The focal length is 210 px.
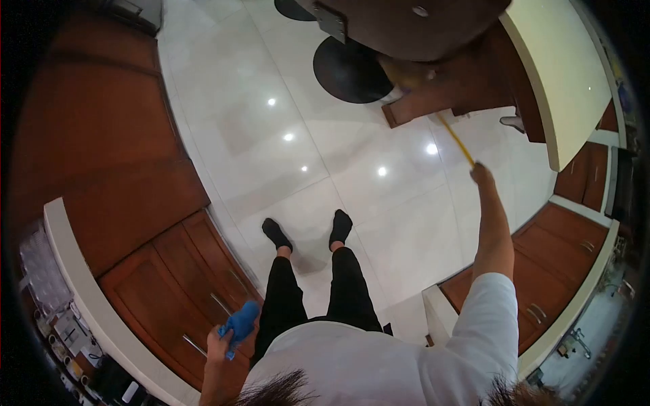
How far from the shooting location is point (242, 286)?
1.006 m

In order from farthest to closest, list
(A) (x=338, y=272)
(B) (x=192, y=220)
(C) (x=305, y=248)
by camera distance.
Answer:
(C) (x=305, y=248)
(B) (x=192, y=220)
(A) (x=338, y=272)

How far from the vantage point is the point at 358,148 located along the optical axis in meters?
1.012

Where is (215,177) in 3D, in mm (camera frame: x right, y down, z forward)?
(-618, -151, 1024)

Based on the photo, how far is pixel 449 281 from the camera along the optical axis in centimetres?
121.2

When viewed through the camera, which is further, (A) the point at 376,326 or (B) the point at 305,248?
(B) the point at 305,248

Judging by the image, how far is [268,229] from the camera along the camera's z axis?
3.566 feet

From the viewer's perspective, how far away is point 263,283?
3.895ft

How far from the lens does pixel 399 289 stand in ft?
4.197

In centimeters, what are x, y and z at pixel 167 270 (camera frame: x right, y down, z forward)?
(-64.2, 26.4, 62.0)

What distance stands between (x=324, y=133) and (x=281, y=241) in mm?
610

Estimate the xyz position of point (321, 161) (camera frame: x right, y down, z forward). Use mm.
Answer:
(-30, -214, 1026)

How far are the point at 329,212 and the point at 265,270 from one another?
0.517 meters

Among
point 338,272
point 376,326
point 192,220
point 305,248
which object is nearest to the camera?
point 376,326

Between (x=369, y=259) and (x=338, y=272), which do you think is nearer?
(x=338, y=272)

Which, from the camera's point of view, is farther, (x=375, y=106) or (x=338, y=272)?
(x=375, y=106)

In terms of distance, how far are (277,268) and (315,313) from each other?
615 mm

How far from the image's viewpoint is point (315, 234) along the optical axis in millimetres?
1105

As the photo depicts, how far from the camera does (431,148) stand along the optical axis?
1008 mm

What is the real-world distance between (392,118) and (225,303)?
1177 millimetres

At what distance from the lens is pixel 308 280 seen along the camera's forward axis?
1.212 m

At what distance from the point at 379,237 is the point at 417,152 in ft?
1.694

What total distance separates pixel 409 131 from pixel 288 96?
2.111 ft
